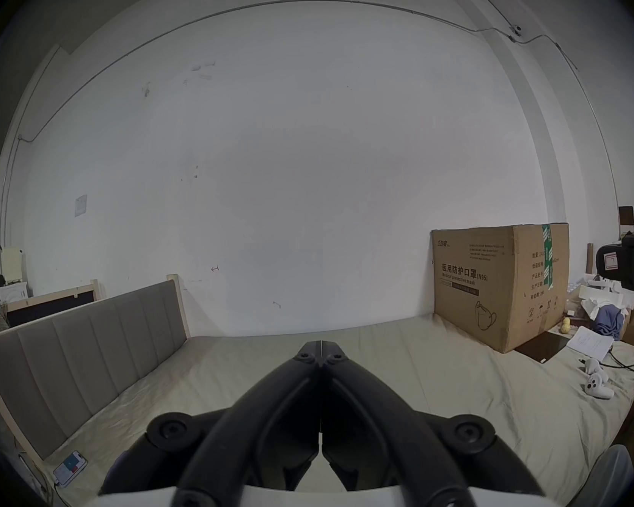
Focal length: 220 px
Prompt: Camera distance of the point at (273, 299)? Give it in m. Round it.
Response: The point at (273, 299) sits about 1.15 m away.

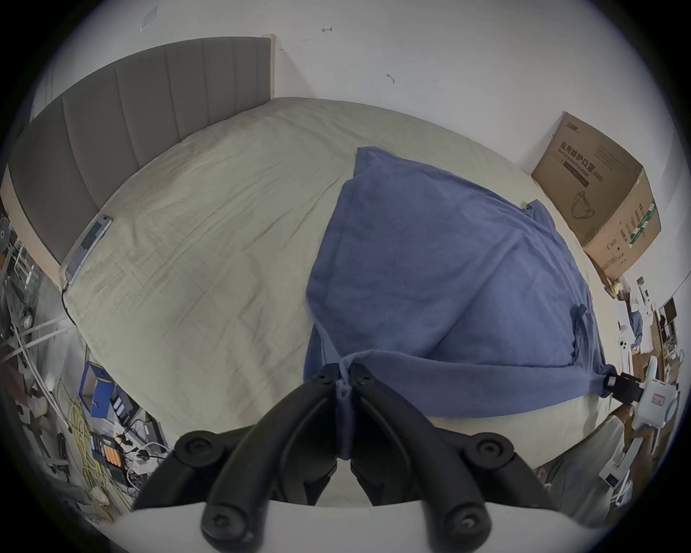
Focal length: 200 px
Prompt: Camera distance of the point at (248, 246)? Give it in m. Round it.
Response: The point at (248, 246) sits about 0.21 m away.

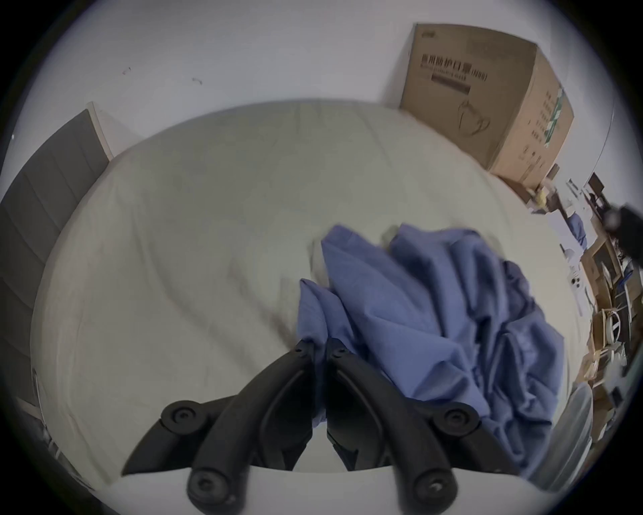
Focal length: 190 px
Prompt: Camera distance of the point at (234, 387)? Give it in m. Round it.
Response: The point at (234, 387) sits about 0.12 m away.

